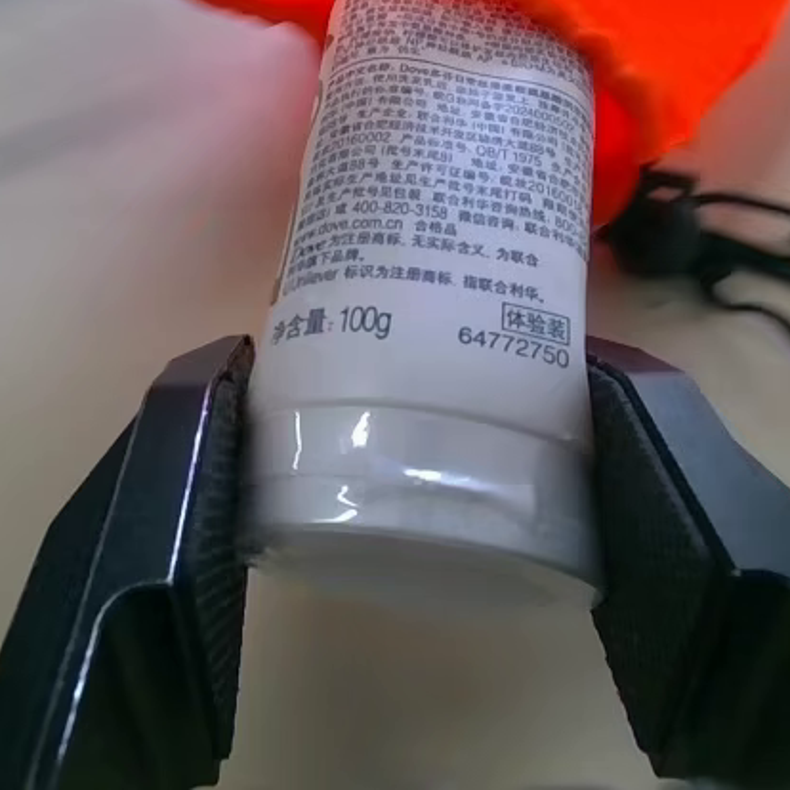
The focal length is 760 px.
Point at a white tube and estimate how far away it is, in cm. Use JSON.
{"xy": [420, 388], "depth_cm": 7.3}
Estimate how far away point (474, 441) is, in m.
0.071
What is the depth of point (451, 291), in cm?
7.8
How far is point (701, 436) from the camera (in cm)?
6.7
